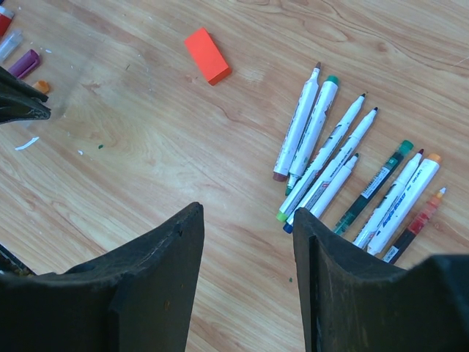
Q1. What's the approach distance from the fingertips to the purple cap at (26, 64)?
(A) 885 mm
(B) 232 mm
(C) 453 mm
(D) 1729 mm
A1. B

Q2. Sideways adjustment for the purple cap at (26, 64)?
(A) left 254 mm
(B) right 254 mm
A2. A

